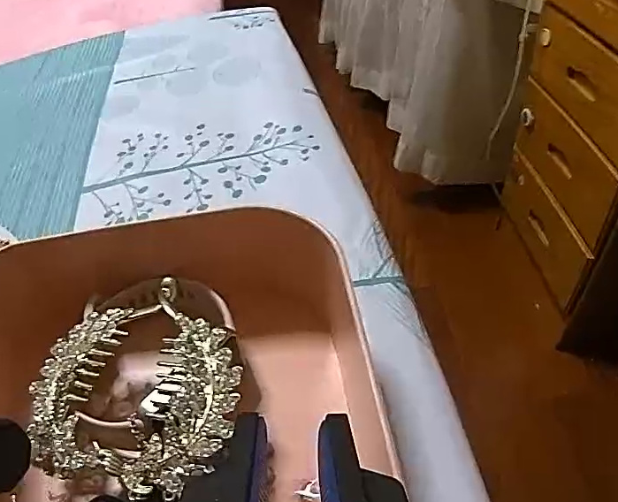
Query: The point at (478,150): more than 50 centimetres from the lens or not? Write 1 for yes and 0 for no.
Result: 1
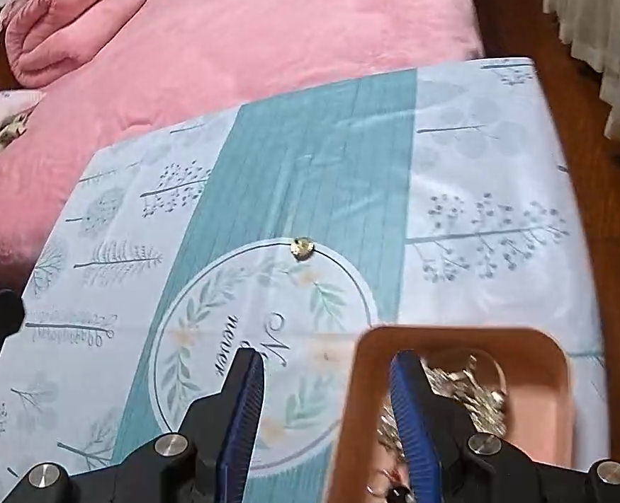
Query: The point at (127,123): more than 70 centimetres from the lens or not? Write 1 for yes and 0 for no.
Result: 1
